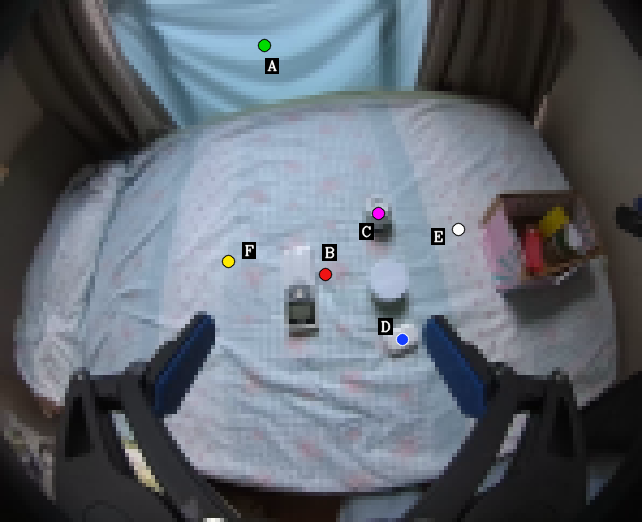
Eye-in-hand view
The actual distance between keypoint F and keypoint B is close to 0.207 metres.
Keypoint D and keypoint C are 0.232 metres apart.
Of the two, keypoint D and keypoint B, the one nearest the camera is keypoint D.
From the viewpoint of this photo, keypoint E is 0.462 metres away.
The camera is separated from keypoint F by 0.492 metres.
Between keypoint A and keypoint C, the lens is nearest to keypoint C.
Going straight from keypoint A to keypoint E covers 0.921 metres.
